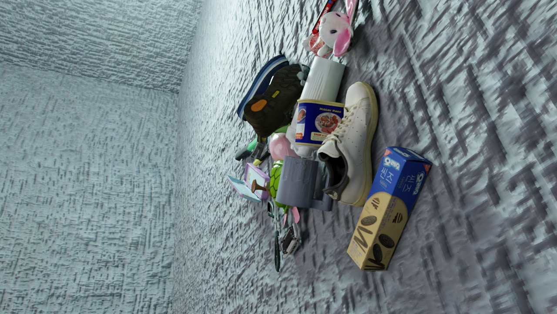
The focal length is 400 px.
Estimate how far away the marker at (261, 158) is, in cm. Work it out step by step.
Edge pixels: (253, 164), (269, 152)
Actual size parallel to the image plane ~ 6.5 cm
Size in the image = sqrt((269 - 253)**2 + (164 - 152)**2) = 20 px
Depth = focal length * actual size / size in the image = 400 * 6.5 / 20 = 130.0 cm
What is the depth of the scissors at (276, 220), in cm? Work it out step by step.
Edge pixels: (270, 200), (279, 271)
Actual size parallel to the image plane ~ 19.8 cm
Size in the image = sqrt((279 - 270)**2 + (271 - 200)**2) = 72 px
Depth = focal length * actual size / size in the image = 400 * 19.8 / 72 = 110.0 cm
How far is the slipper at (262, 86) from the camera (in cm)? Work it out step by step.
Edge pixels: (284, 55), (237, 114)
Actual size parallel to the image plane ~ 23.4 cm
Size in the image = sqrt((284 - 237)**2 + (114 - 55)**2) = 75 px
Depth = focal length * actual size / size in the image = 400 * 23.4 / 75 = 124.8 cm
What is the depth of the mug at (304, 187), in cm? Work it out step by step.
Edge pixels: (277, 191), (332, 201)
Actual size parallel to the image plane ~ 12.5 cm
Size in the image = sqrt((332 - 277)**2 + (201 - 191)**2) = 56 px
Depth = focal length * actual size / size in the image = 400 * 12.5 / 56 = 89.3 cm
